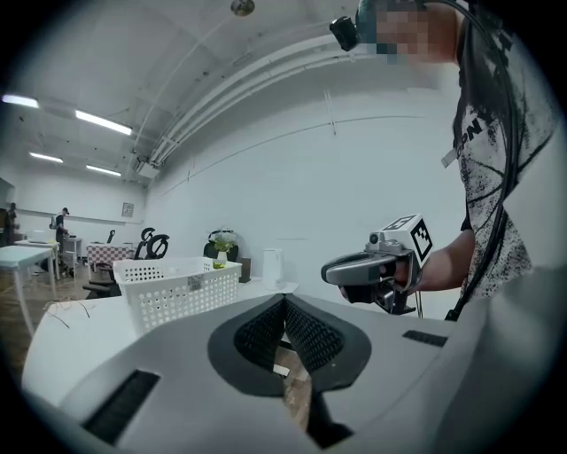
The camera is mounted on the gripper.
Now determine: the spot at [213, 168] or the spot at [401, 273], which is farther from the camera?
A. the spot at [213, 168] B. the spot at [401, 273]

A. the spot at [213, 168]

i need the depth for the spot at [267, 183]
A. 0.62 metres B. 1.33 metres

B. 1.33 metres

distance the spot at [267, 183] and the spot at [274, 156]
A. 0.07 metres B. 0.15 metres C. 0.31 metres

C. 0.31 metres

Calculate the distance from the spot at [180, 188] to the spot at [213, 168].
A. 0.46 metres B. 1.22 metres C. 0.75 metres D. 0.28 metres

B. 1.22 metres

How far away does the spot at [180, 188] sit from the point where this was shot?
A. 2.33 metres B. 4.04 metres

A. 2.33 metres

